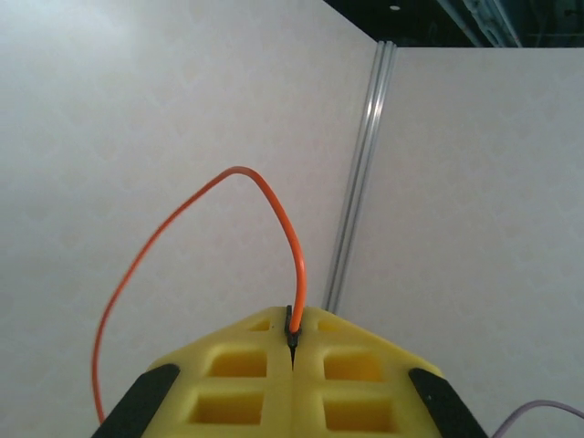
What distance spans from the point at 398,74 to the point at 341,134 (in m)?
0.202

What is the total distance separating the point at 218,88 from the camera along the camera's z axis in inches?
20.31

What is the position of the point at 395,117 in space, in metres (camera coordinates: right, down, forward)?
(0.244, -0.234, 0.822)

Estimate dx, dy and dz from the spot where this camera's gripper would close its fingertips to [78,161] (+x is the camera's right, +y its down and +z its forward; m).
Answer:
(-0.243, -0.094, 0.308)

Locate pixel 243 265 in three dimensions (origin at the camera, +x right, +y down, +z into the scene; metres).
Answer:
(-0.087, 0.088, 0.656)

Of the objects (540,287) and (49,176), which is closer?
(49,176)

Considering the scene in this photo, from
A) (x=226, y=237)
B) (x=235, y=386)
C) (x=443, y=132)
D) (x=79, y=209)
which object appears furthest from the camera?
(x=443, y=132)

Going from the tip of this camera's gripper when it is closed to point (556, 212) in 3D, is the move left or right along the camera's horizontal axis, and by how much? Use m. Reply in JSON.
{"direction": "right", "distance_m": 0.481}

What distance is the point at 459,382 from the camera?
2.495 ft

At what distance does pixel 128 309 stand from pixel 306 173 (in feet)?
1.346

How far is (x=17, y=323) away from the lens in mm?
400

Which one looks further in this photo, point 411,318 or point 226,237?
point 411,318

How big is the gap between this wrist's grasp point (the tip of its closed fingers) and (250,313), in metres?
0.650

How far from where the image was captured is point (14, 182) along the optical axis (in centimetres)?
36.4

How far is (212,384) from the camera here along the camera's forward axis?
0.198 feet

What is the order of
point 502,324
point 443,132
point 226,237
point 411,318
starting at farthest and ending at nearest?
point 411,318 > point 443,132 > point 502,324 > point 226,237

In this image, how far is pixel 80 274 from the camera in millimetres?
439

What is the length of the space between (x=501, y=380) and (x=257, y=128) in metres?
0.683

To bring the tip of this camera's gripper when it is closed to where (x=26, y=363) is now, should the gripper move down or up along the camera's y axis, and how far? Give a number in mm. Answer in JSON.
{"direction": "down", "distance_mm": 143}

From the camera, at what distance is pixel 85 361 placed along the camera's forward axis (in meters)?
0.476

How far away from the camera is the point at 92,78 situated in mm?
391

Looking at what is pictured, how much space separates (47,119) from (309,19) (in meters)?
0.448

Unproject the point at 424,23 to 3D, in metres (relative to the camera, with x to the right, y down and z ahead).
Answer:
(1.085, -1.573, 2.846)

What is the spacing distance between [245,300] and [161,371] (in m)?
0.650

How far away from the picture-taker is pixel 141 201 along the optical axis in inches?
18.59

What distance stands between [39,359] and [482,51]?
0.902 meters

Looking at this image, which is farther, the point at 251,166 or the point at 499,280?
the point at 499,280
